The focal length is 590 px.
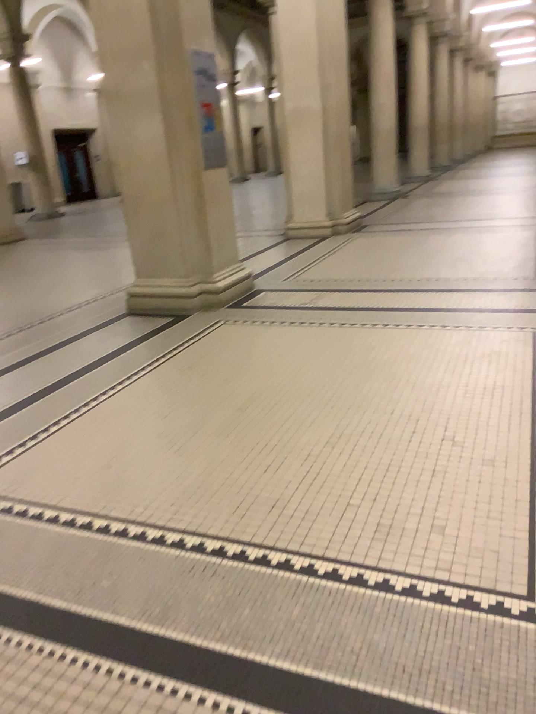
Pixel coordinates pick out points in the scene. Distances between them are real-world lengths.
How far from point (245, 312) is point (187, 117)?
165cm

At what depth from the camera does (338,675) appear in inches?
58.5

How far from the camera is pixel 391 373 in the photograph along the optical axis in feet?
11.1

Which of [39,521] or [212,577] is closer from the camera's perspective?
[212,577]

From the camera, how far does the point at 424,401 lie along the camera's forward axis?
2.98m

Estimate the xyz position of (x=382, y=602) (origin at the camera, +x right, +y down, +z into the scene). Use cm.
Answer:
(34, 74, 171)

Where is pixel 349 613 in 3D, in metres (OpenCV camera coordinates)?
(0.24, 0.76, 1.69)

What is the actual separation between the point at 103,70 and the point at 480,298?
349 centimetres

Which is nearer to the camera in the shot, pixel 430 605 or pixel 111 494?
pixel 430 605

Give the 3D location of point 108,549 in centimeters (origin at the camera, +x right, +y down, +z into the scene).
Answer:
(-56, 71, 208)

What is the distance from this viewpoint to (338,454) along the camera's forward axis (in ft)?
8.40

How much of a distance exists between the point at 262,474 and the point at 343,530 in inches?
20.4

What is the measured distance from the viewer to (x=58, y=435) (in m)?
3.04

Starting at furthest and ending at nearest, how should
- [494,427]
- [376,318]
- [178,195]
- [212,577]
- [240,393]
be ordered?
[178,195] → [376,318] → [240,393] → [494,427] → [212,577]

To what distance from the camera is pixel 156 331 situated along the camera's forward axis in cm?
464

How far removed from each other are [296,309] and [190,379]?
154 centimetres

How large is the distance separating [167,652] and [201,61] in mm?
4558

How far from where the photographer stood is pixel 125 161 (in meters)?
4.85

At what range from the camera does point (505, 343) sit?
367 centimetres

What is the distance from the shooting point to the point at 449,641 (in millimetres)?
1554

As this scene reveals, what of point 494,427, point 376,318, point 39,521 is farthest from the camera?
point 376,318

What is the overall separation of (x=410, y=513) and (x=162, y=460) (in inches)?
45.0

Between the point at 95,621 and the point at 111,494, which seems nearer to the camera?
the point at 95,621
